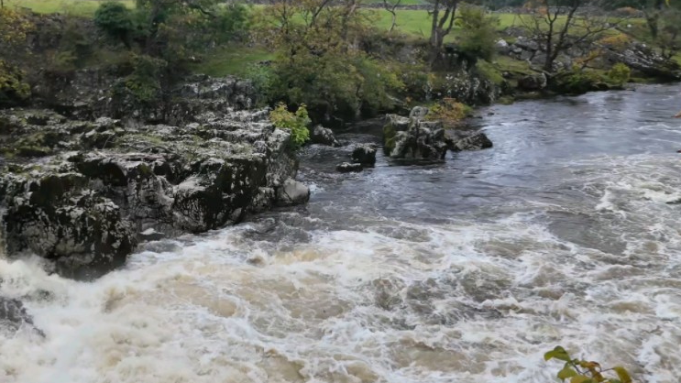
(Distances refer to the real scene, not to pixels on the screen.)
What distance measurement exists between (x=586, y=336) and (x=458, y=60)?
110 feet

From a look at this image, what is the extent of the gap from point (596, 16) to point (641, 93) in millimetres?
18170

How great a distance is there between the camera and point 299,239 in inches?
572

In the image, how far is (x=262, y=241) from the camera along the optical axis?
14252 millimetres

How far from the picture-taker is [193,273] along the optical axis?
39.7 feet

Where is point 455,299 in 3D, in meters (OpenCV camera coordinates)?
(2.22, 2.14, 12.02)

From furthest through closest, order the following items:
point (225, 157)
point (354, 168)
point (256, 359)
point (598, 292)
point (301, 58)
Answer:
point (301, 58)
point (354, 168)
point (225, 157)
point (598, 292)
point (256, 359)

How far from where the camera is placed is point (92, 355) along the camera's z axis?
9.01 meters

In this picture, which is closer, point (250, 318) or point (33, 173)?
point (250, 318)

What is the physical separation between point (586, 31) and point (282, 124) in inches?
1699

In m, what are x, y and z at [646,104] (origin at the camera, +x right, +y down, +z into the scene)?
(18.20, -5.23, 38.12)

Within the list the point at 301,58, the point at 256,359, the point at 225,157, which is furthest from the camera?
the point at 301,58

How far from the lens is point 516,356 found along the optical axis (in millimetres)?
10134

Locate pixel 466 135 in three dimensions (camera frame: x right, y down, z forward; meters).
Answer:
(5.61, -2.58, 27.74)

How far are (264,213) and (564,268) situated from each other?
758cm

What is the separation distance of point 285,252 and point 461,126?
1951 cm

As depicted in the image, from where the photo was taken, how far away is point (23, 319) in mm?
9769

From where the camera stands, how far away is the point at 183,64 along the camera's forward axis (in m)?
28.3

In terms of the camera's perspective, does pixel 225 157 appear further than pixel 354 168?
No

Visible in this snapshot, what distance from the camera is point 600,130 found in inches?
1187

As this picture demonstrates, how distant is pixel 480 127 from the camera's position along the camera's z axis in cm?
3115

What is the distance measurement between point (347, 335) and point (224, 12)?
23777 mm
